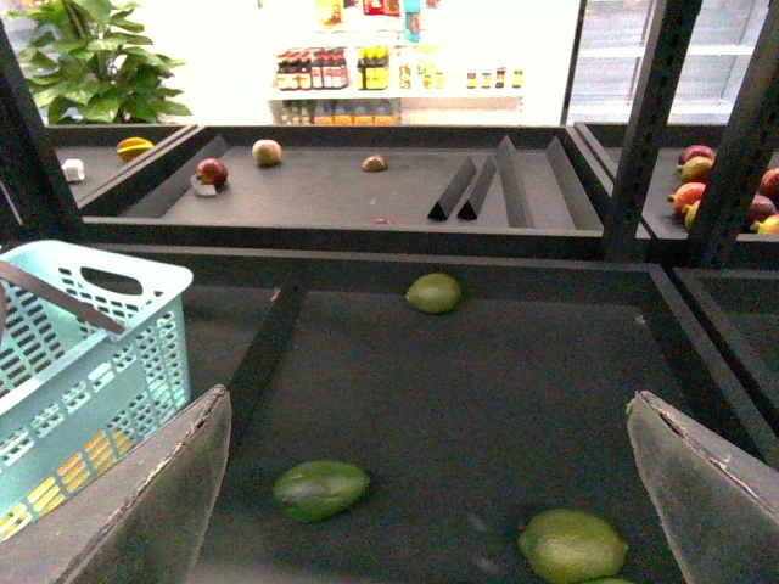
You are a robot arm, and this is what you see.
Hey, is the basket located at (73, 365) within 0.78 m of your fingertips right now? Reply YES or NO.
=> YES
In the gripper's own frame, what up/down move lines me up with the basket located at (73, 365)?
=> 0.174 m down
